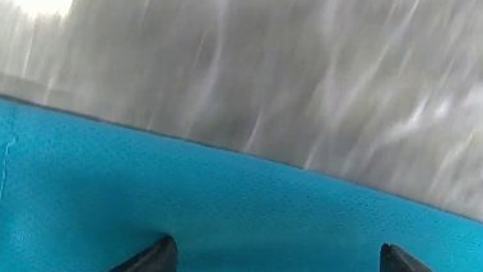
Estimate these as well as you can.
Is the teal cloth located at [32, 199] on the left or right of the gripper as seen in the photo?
left
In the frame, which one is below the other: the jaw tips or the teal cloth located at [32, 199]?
the jaw tips
